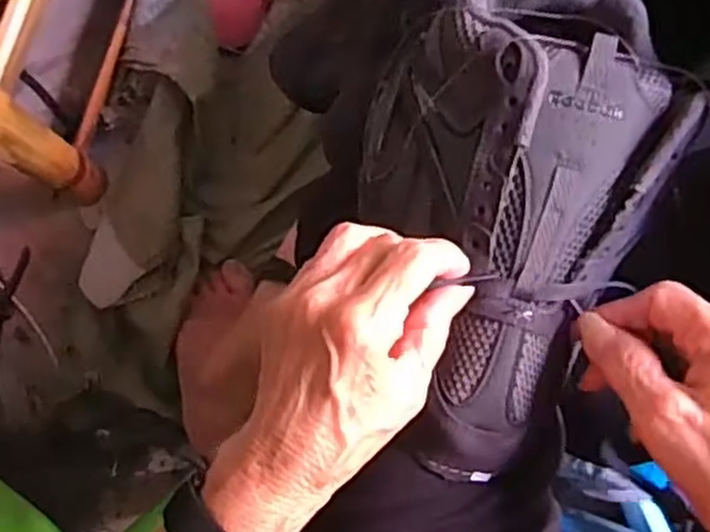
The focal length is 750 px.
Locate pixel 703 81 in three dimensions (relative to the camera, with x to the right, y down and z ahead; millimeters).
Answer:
(156, -81, 378)

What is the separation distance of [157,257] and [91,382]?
0.483 ft

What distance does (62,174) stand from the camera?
0.71m

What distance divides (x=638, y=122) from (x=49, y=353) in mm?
647

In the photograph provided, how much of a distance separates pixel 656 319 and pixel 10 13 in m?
0.51

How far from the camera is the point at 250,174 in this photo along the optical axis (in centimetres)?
80.7

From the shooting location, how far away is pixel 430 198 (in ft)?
1.23

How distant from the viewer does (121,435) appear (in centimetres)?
76.6

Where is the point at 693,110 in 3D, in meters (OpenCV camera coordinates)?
(0.146, -0.065, 0.361)

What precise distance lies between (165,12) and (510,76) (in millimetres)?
511

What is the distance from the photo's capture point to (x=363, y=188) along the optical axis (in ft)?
1.34

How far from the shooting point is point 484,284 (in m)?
0.36

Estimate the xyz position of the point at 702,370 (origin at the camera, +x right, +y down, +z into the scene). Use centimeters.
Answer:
(14.3, 4.6, 32.7)

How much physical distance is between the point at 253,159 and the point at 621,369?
54.2 centimetres

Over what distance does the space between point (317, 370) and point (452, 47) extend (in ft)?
0.56

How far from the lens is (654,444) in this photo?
1.049 feet

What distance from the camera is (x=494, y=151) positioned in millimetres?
356

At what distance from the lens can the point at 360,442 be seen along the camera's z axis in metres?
0.31
